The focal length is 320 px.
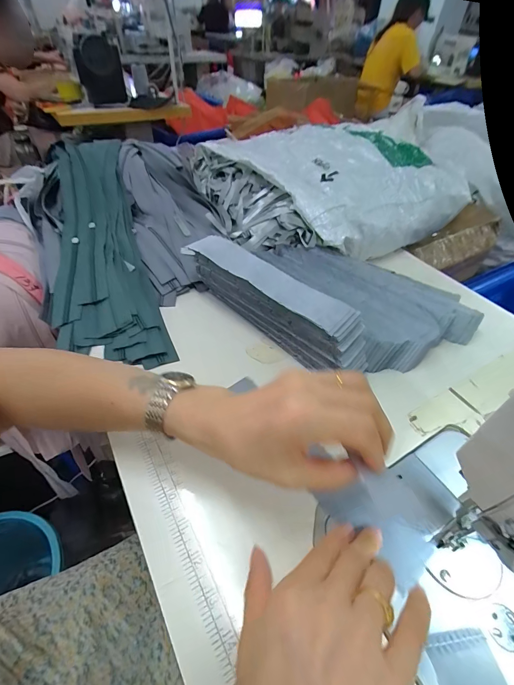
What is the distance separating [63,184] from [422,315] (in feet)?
1.969

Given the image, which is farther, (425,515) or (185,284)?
(185,284)

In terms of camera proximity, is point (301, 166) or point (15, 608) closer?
point (15, 608)

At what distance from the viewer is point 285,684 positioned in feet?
0.507

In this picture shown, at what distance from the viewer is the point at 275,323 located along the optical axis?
36.6cm

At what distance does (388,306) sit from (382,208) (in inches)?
7.69

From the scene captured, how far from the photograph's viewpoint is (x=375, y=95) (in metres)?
2.149

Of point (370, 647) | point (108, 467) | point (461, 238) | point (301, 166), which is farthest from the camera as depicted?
point (108, 467)

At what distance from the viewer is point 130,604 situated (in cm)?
41.5

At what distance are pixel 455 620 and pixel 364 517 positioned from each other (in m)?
0.079

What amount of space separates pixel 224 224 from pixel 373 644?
19.58 inches

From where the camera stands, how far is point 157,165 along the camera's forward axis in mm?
603

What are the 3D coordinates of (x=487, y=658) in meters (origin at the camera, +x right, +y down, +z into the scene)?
(0.147, 0.202, 0.203)

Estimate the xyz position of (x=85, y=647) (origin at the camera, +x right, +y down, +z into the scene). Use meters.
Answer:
(-0.195, 0.347, 0.362)

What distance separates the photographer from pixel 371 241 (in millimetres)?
478

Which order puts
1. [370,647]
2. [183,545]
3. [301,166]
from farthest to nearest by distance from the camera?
[301,166], [183,545], [370,647]

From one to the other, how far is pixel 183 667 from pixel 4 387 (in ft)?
0.751

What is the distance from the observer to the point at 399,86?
6.917ft

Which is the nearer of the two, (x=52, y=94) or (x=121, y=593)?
(x=121, y=593)

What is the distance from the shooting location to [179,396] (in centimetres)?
24.5

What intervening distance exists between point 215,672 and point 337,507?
0.132 m

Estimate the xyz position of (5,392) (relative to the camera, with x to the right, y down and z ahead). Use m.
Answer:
(-0.196, 0.039, 0.247)

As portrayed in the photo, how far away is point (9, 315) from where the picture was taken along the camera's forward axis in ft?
1.329
